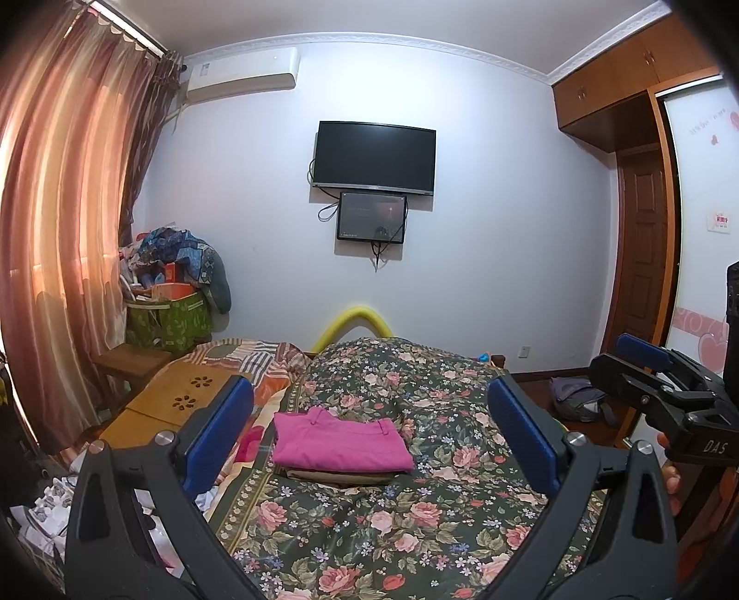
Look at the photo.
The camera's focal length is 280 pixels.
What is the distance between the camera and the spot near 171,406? About 0.62 m.
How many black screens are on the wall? There are two black screens on the wall.
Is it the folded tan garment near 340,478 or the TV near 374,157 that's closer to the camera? The folded tan garment.
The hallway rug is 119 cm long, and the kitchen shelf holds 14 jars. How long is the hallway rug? The hallway rug is 119 cm long.
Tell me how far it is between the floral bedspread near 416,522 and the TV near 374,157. About 1.69 m.
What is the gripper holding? Nothing
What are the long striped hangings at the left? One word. Curtains
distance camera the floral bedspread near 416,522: About 0.32 m.
